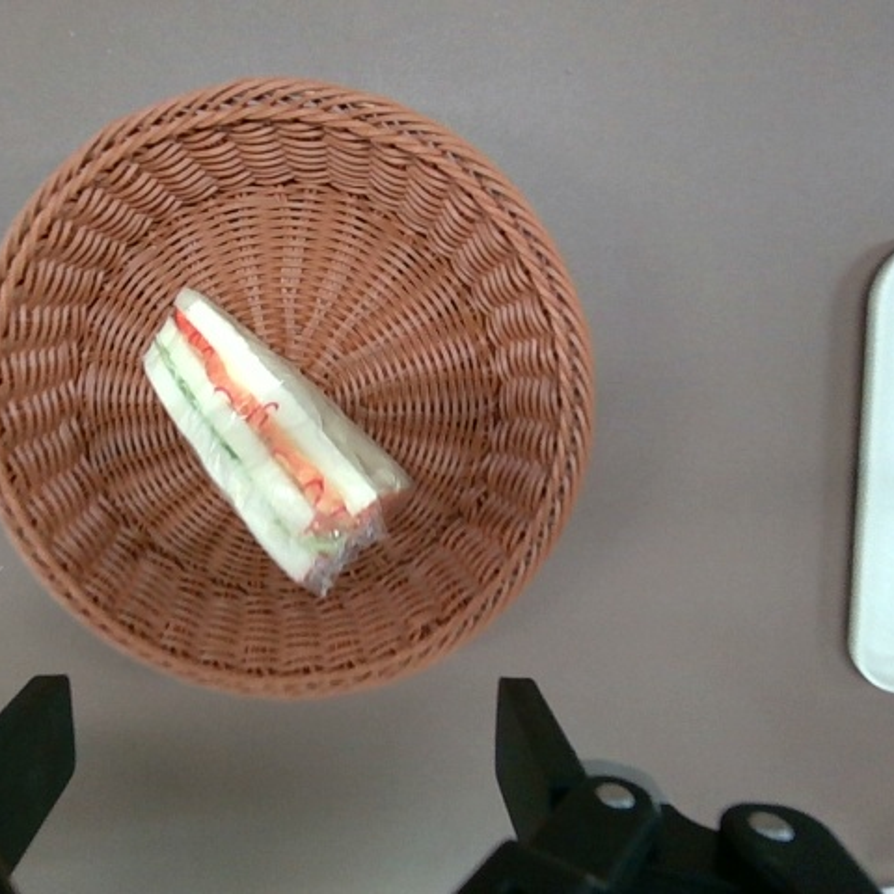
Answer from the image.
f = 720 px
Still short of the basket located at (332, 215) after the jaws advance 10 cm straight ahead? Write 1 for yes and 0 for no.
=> 1
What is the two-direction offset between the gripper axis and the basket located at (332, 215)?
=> right 0.8 cm, then up 13.7 cm
